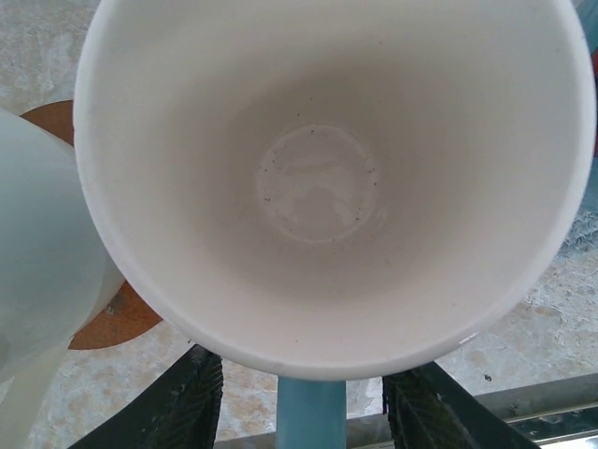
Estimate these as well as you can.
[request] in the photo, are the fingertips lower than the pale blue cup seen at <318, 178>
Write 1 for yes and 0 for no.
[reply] 1
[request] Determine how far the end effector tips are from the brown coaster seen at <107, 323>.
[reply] 10.6 centimetres
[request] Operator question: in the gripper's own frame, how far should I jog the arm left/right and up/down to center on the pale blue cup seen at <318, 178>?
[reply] right: 0.6 centimetres and up: 2.5 centimetres
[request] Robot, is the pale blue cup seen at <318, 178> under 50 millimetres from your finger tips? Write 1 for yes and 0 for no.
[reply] 0
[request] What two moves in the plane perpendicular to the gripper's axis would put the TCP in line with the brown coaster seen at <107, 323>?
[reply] left: 8.5 centimetres and down: 3.7 centimetres
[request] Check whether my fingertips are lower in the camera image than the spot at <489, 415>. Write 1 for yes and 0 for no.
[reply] 0
